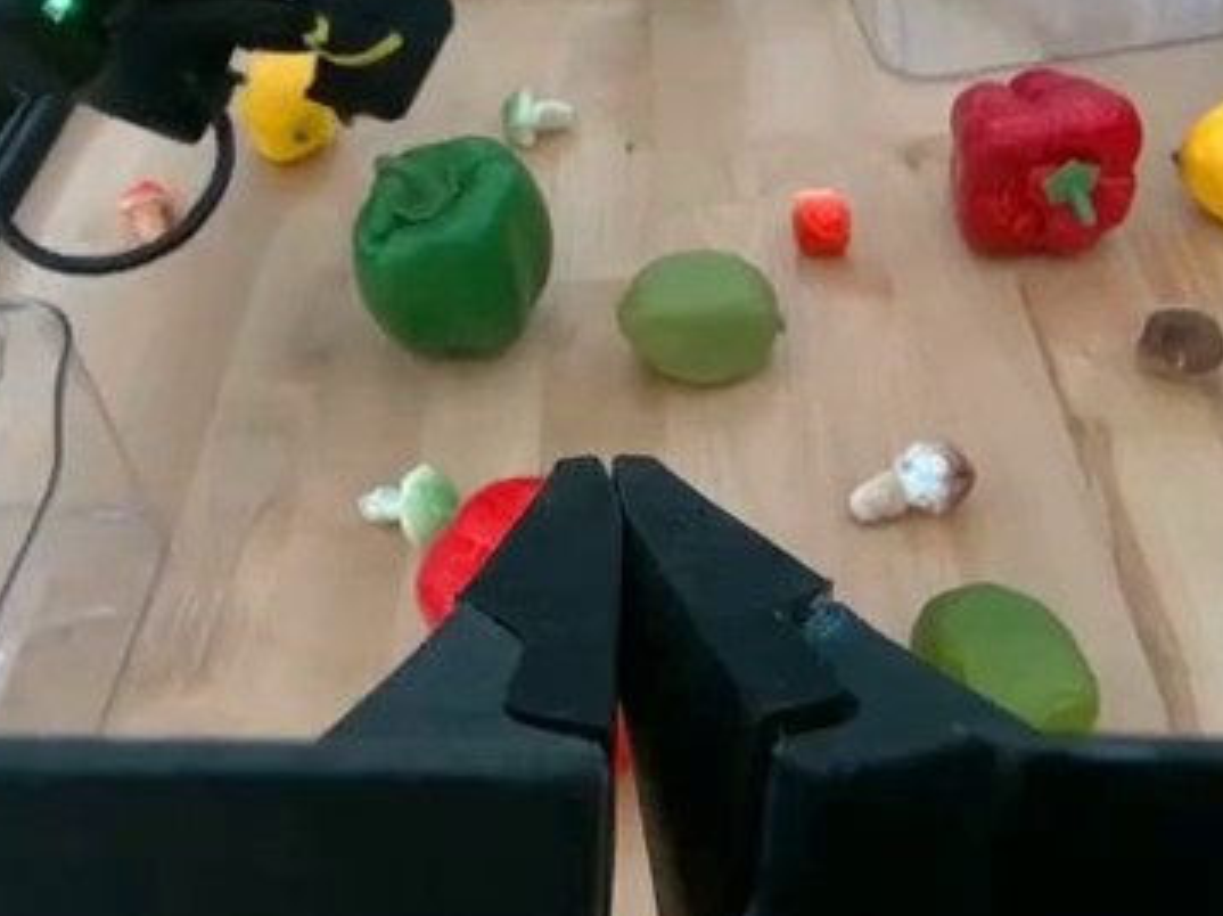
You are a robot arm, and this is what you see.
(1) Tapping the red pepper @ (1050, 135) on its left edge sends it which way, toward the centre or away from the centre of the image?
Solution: away from the centre
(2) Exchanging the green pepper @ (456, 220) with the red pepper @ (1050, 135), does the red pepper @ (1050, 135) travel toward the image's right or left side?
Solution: left
